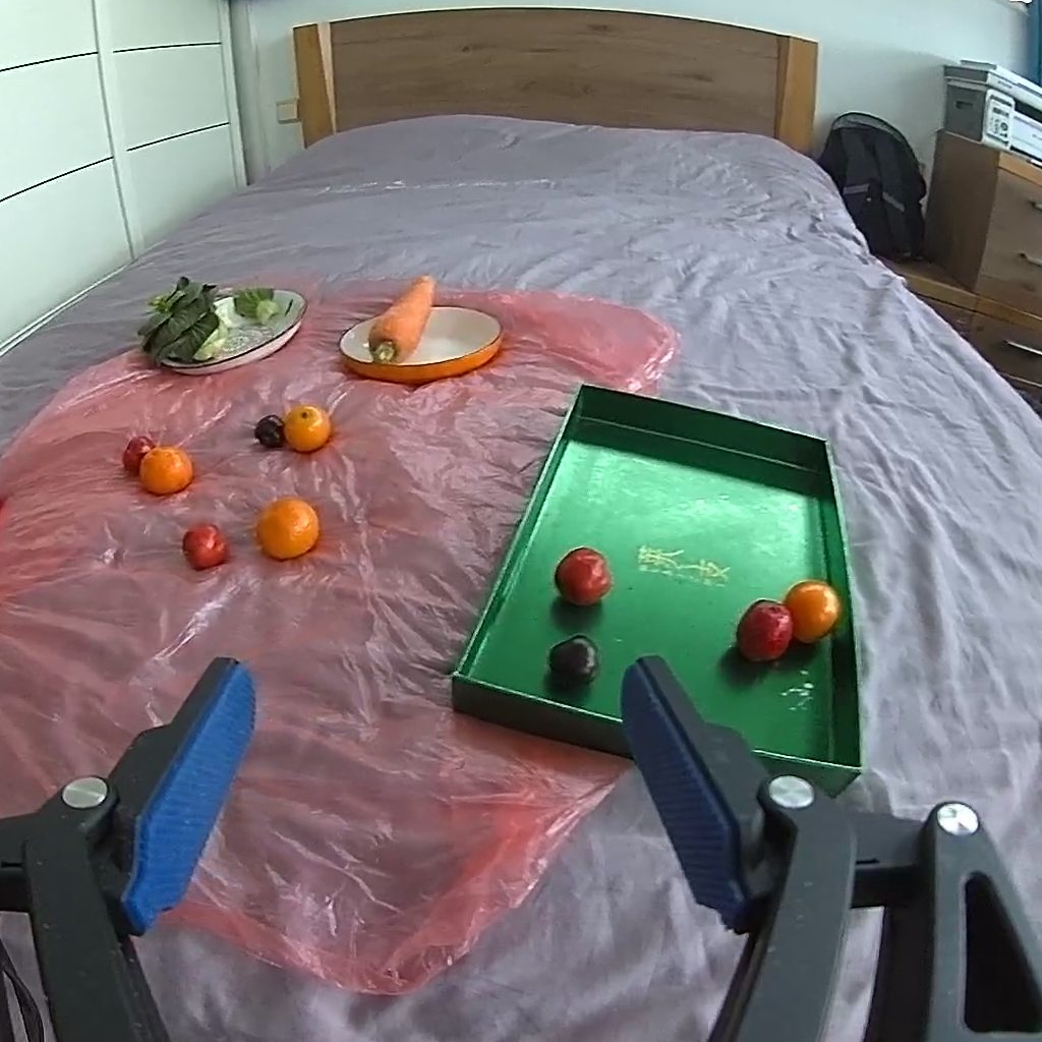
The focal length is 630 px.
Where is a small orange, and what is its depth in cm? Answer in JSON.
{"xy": [289, 527], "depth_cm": 41.8}
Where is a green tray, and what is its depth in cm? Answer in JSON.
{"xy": [707, 513], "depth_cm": 42.7}
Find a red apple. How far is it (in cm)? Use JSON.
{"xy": [763, 628], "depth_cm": 31.4}
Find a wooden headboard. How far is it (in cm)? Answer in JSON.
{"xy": [543, 63], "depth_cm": 144.7}
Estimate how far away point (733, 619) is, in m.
0.352
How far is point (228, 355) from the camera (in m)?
0.695
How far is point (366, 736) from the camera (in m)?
0.306
